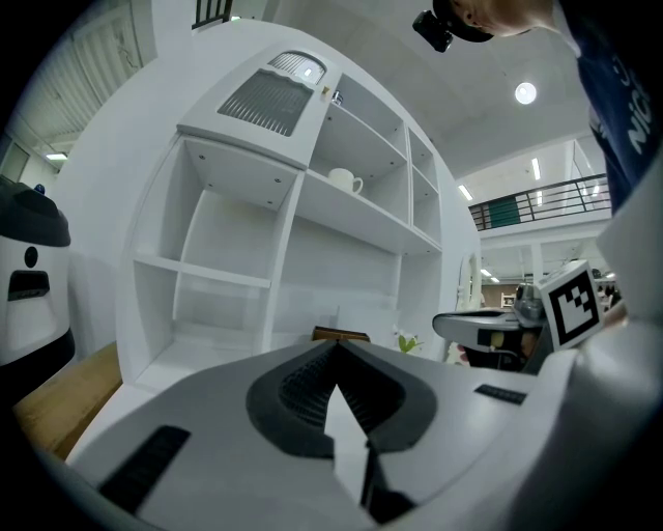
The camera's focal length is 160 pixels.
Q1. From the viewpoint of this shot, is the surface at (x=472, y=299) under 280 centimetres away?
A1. yep

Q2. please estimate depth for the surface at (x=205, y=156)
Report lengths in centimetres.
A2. 24.3

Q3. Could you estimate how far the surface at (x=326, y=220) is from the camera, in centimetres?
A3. 57.2

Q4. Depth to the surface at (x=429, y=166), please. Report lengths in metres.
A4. 0.764

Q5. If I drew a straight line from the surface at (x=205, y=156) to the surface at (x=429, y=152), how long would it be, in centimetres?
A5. 109.3

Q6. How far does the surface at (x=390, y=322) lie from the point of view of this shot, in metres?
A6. 0.773

